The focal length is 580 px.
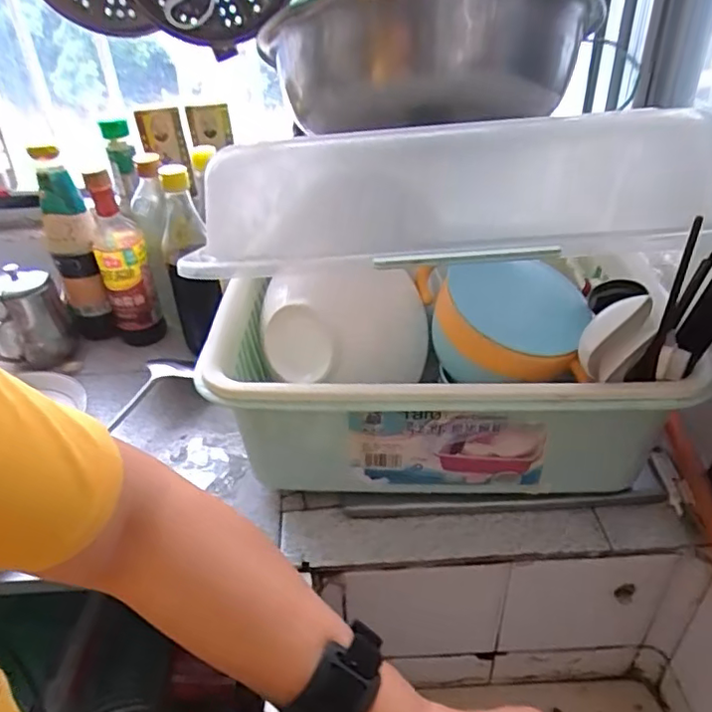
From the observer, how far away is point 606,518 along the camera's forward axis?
1.817 ft

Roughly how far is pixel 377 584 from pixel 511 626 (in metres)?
0.158

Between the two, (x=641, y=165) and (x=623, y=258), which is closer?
(x=641, y=165)

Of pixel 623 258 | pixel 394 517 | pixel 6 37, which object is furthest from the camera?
pixel 6 37

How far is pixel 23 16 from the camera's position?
2.365ft

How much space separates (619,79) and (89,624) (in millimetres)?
1050

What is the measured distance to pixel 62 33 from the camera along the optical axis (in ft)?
2.371

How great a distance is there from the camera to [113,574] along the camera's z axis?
31.9cm

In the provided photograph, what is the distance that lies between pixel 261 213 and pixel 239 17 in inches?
14.99

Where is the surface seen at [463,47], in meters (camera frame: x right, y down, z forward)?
(0.089, -0.254, 0.474)

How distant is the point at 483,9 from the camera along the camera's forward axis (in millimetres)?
477

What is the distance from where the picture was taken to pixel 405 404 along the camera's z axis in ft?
1.479

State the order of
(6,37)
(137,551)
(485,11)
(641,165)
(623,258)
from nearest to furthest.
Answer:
(137,551), (641,165), (485,11), (623,258), (6,37)

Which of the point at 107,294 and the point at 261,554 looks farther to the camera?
the point at 107,294

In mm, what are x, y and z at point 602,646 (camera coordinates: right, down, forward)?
(257, 304, 615)

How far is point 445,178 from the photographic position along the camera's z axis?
492mm

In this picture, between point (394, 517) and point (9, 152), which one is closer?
point (394, 517)

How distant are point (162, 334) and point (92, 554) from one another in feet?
1.794

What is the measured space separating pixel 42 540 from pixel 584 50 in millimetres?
785

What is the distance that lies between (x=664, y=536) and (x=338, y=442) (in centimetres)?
30.9

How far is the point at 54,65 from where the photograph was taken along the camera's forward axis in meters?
0.748

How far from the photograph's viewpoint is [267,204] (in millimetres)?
407

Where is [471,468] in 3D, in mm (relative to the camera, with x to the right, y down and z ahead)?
(103, 100, 519)
